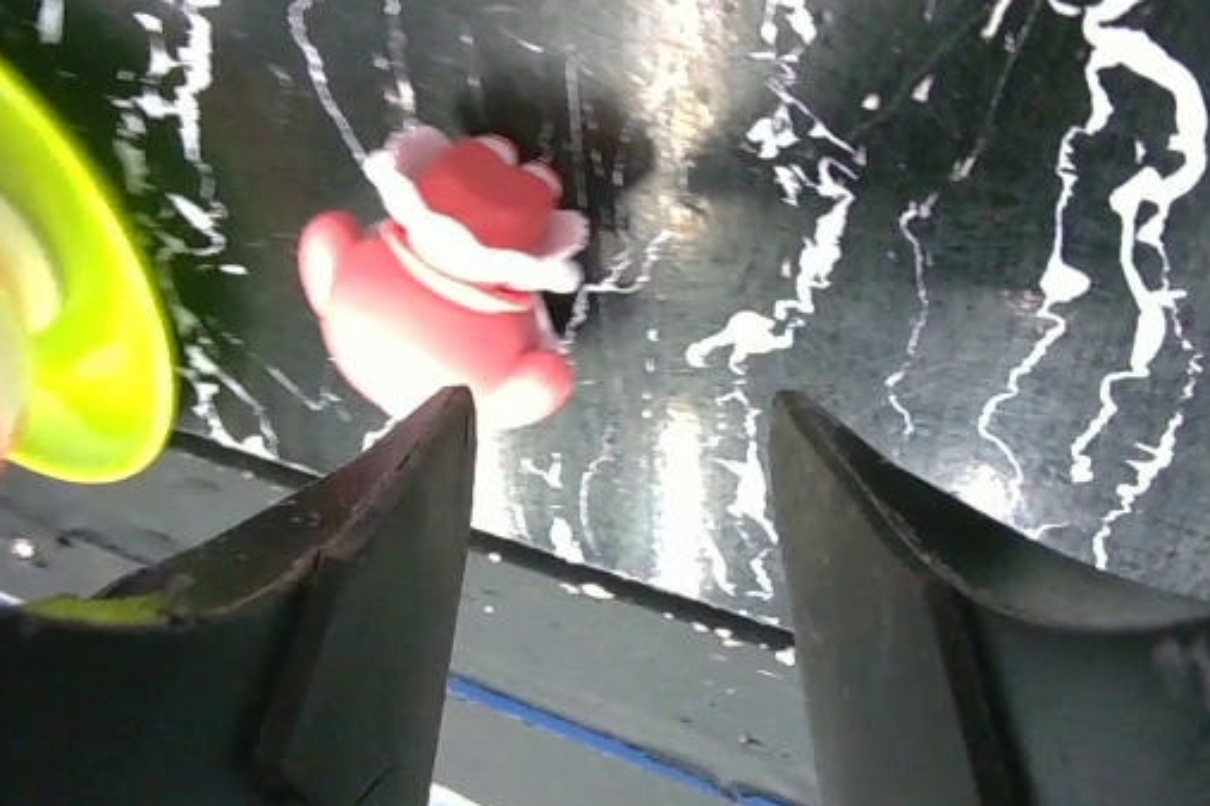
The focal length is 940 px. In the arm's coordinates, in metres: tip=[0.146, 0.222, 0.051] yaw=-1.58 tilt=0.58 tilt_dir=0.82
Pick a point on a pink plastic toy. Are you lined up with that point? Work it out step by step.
Pink plastic toy: pixel (423, 299)
Where the gripper would land: (713, 302)
Offset right in the picture ≈ -0.044 m
Offset up in the picture ≈ 0.007 m
Picture right, in the arm's axes = (cos(yaw), sin(yaw)) = (cos(-1.58), sin(-1.58)) = (-0.009, -1.000)
Picture up, in the arm's axes = (-sin(yaw), cos(yaw)) = (1.000, -0.009)
Move = offset right · picture right + offset up · picture up = -0.044 · (-0.009, -1.000) + 0.007 · (1.000, -0.009) = (0.007, 0.044) m
Goal = tip + move = (0.146, 0.222) + (0.007, 0.044) = (0.153, 0.266) m
Length of the move = √(0.007² + 0.044²) = 0.045 m
Lined up (within 0.02 m)? 0.045 ≥ 0.02, so no
